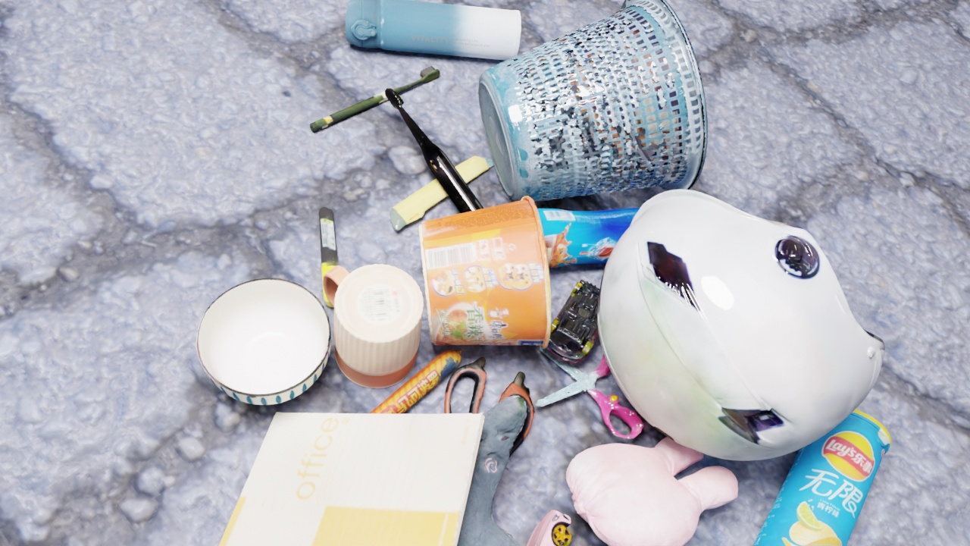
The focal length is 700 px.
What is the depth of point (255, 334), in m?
0.611
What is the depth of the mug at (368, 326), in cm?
65.4
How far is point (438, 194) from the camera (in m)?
0.787
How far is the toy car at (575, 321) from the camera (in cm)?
72.7
